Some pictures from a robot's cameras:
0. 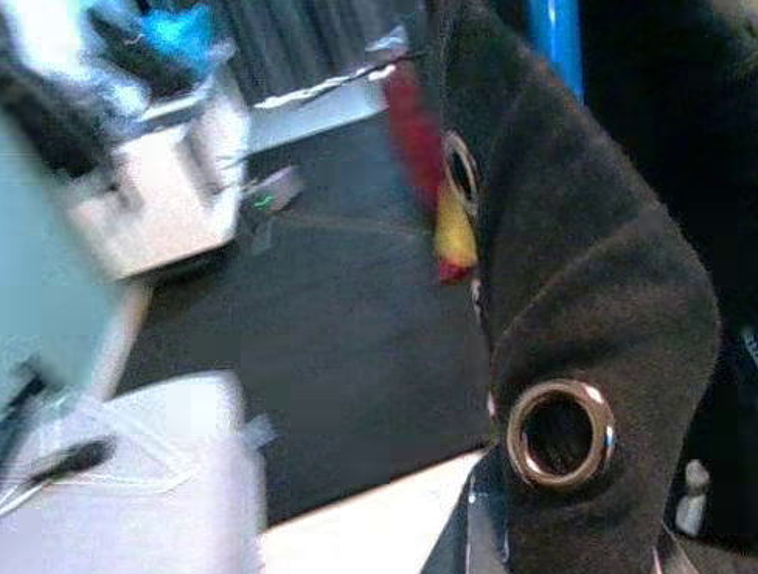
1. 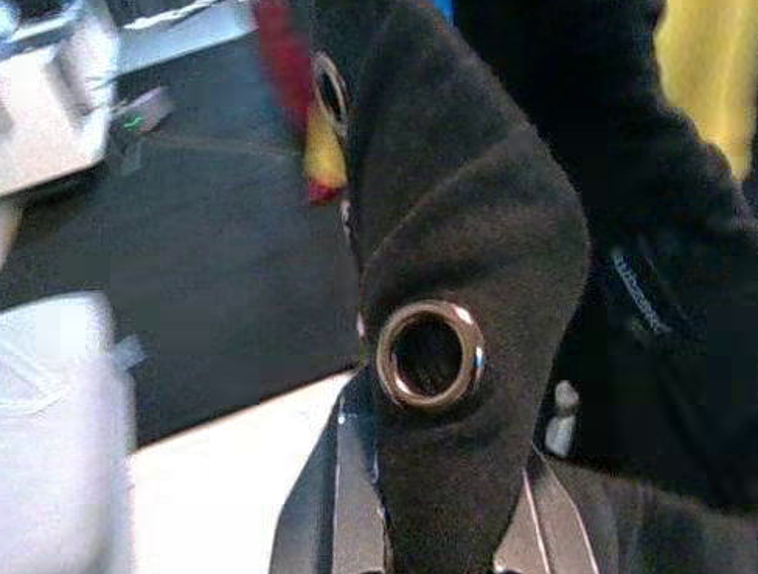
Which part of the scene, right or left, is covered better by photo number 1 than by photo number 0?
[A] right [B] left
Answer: A
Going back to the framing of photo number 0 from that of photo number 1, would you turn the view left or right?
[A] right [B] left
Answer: B
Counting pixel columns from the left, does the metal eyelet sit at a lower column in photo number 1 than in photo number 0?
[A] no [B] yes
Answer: B
